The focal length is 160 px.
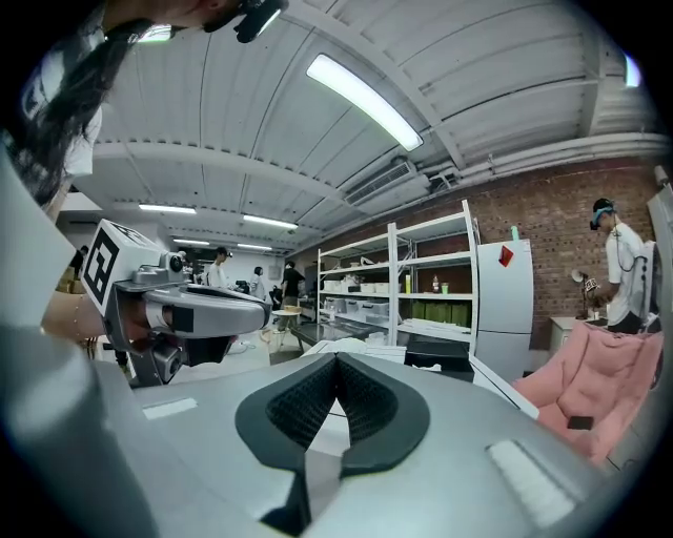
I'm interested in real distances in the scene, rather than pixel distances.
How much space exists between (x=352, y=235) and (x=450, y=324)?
9.354 feet

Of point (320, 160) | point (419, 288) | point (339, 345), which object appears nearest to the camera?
point (339, 345)

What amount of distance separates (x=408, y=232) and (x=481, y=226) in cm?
104.9

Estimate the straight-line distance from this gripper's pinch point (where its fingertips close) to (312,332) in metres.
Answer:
1.591

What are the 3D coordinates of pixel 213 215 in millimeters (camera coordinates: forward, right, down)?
(3316, -3094, -1439)

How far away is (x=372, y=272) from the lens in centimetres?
316.1

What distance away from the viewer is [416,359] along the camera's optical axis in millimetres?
544

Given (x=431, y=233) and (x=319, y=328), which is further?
(x=431, y=233)

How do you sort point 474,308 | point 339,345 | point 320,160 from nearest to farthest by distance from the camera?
point 339,345, point 474,308, point 320,160

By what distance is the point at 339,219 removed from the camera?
4.151 metres

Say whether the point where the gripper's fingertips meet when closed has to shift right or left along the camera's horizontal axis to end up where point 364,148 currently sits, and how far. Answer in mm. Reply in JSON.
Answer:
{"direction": "right", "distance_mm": 388}

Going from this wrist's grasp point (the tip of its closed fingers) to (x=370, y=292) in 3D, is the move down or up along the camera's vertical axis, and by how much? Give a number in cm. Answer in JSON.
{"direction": "down", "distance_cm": 26.1}

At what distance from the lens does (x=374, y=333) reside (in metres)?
2.368

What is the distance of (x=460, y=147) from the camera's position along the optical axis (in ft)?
4.767

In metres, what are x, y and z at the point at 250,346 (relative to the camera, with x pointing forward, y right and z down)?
(2.665, -1.630, 1.412)

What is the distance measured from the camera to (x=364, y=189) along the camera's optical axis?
2400 mm

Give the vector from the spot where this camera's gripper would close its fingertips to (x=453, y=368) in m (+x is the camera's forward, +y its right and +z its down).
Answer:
(0.358, 0.452, 0.310)

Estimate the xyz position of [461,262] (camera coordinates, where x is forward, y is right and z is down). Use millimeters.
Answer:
(1717, 1595, -133)

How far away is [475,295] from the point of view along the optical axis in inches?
48.53

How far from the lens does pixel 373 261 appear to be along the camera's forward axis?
321.0 cm

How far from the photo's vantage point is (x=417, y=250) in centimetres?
244.2

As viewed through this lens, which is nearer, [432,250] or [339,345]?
[339,345]

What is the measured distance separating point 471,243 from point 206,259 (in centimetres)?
738.7

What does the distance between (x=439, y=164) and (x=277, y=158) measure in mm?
2286

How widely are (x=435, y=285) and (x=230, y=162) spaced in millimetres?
3166

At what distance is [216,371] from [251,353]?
77.6 centimetres

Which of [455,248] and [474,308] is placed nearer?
[474,308]
